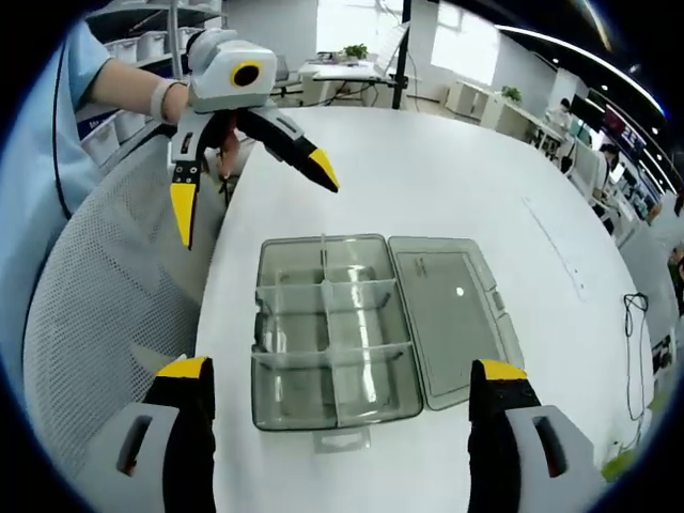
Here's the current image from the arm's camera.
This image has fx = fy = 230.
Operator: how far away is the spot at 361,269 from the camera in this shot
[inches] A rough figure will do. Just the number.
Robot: 9
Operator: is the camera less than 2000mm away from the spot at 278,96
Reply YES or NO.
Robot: NO.
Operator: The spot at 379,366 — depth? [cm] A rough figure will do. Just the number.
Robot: 18
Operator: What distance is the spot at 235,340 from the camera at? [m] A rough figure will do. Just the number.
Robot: 0.19
